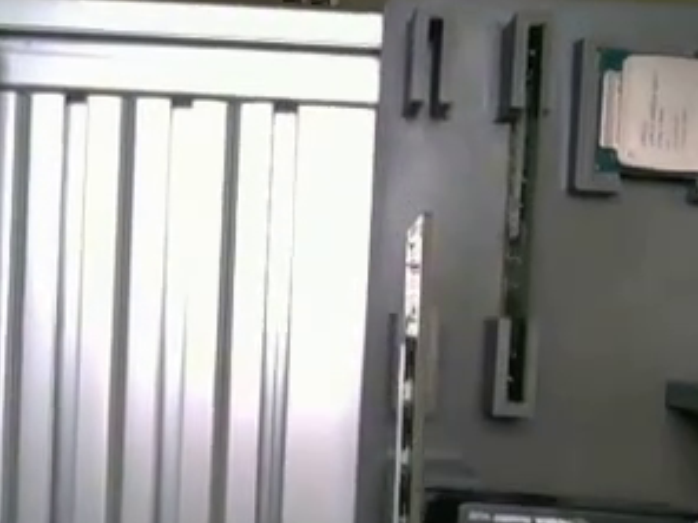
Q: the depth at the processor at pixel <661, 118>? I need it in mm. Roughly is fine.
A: Around 348 millimeters.
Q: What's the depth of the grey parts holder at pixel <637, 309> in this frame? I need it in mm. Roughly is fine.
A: Around 358 millimeters.
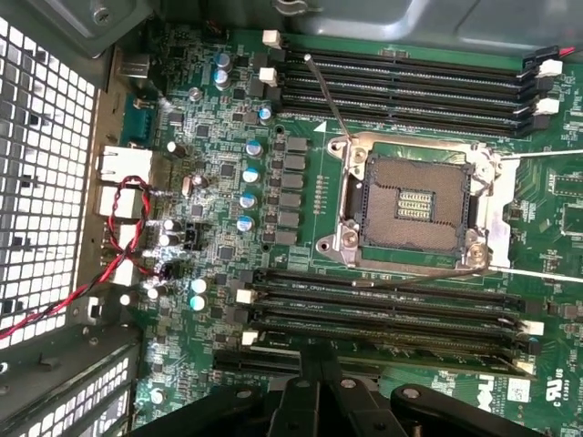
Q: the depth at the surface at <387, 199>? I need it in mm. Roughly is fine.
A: Around 199 millimeters.
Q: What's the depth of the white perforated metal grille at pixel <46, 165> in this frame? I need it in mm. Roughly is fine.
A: Around 139 millimeters.
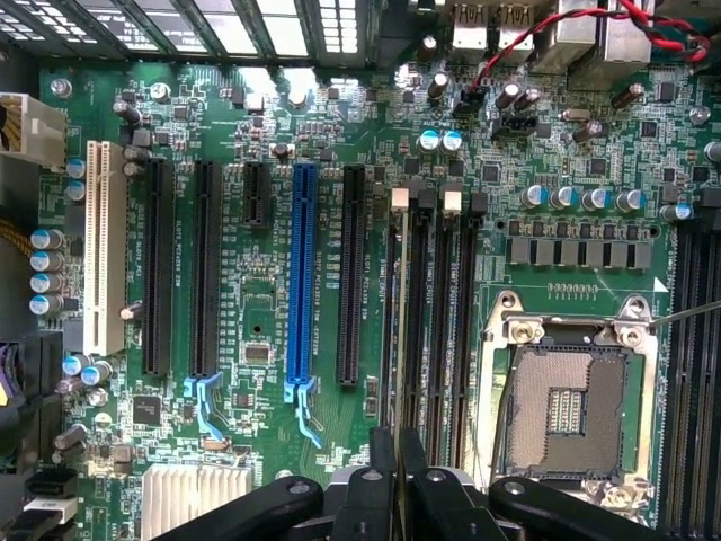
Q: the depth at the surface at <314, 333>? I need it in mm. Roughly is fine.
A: Around 192 millimeters.
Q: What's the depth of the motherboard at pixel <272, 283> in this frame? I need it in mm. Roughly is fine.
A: Around 191 millimeters.
